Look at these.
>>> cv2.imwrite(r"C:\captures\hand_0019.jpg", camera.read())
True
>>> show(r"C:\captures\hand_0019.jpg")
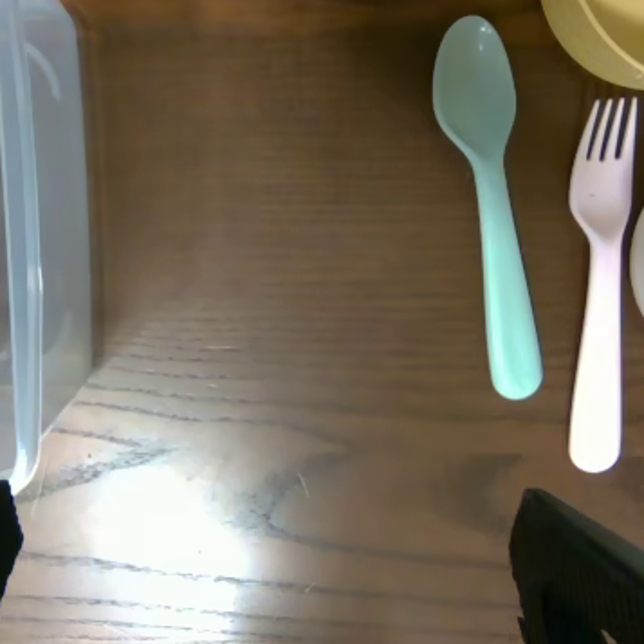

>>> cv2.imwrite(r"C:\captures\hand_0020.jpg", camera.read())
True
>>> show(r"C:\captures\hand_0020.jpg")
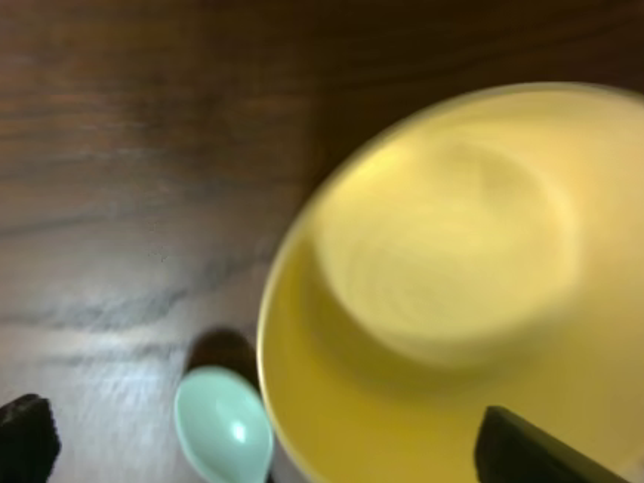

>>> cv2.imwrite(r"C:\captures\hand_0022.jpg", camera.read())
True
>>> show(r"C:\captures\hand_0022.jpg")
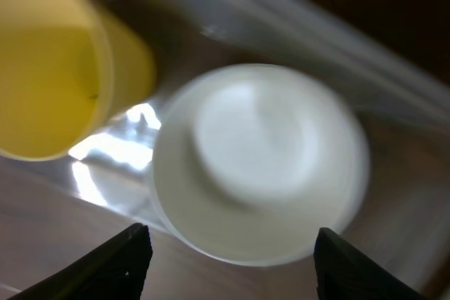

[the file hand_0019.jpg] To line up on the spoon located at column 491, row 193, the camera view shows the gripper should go up.
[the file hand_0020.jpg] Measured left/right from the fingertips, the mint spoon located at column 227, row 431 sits 1.1cm to the left.
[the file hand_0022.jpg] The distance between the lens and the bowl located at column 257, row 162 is 21.5cm.
